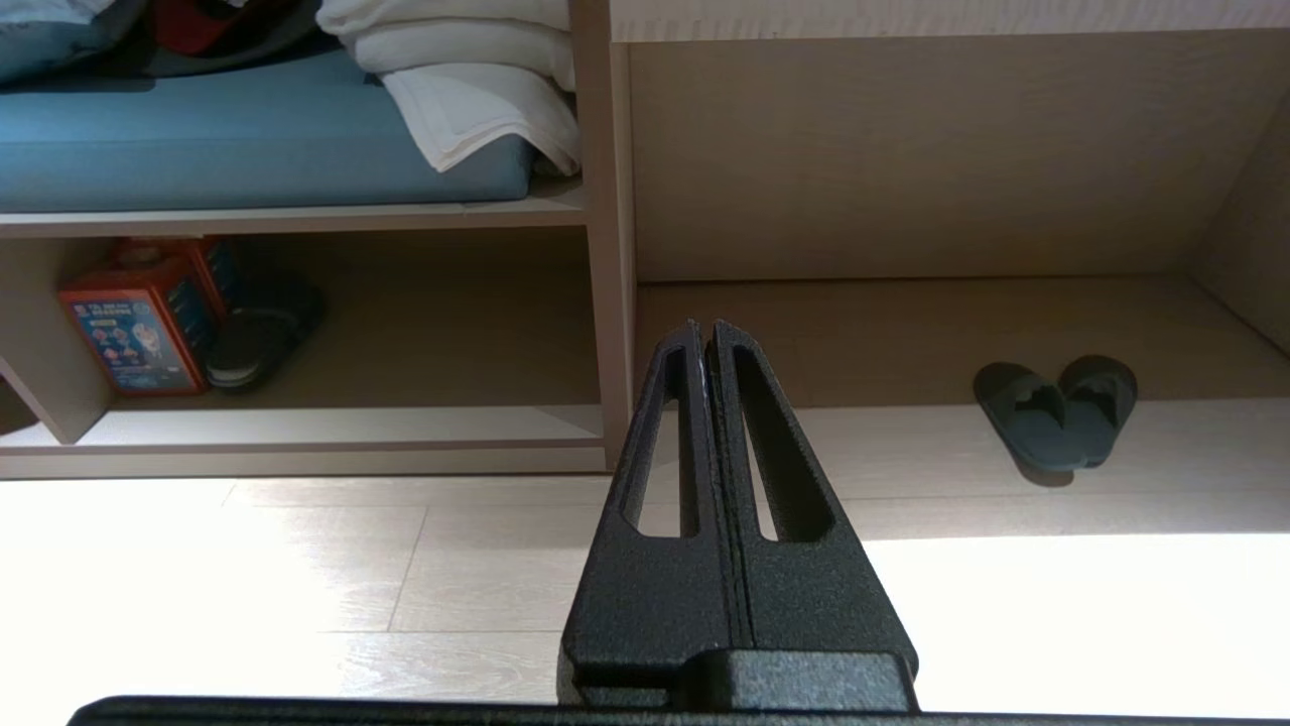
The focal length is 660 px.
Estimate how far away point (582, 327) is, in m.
1.137
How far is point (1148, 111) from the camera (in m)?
1.149
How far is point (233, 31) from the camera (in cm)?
85.8
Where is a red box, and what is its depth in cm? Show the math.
Position in the image: (136, 309)
Edges: (121, 269), (167, 394)
Apparent span = √((167 − 121)² + (394 − 269)²) = 133 px
Real span ≈ 20.1 cm
Depth = focal length × real span / apparent span = 660 × 20.1 / 133 = 99.7 cm
